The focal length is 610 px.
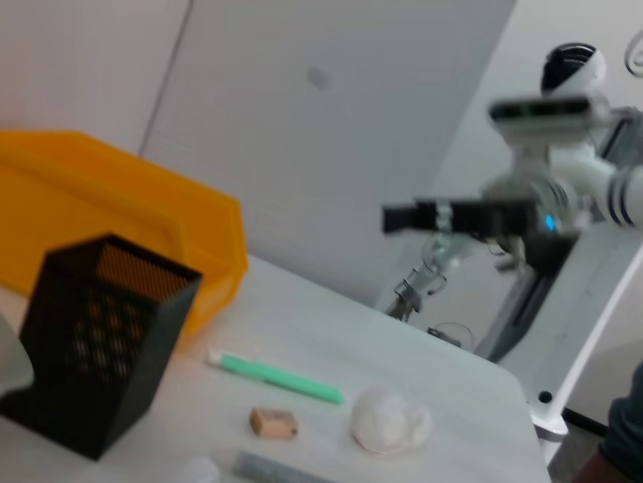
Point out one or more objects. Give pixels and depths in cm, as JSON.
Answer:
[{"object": "pen holder", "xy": [96, 353], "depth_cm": 35.0}]

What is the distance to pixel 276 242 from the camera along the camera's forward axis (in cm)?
90.0

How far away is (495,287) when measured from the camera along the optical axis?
268.9 centimetres

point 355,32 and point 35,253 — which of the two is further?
point 355,32

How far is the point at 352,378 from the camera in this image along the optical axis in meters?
0.60

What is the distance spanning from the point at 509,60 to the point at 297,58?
1911 millimetres

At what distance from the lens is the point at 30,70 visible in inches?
23.60

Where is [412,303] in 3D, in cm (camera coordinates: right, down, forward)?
(34.1, 20.6, 213.6)

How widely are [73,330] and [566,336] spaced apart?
6.435ft

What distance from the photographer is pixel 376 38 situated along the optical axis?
0.82 meters

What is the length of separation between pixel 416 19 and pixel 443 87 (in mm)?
93

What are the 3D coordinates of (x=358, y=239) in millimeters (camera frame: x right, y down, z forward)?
(62, -6, 875)

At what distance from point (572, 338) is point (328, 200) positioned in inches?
57.78

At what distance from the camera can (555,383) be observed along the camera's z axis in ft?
6.77

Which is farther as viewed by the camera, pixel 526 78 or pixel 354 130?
pixel 526 78

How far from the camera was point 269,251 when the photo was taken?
90.5 centimetres

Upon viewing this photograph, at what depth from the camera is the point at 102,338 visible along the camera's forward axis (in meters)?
0.35

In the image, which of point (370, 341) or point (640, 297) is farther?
point (640, 297)
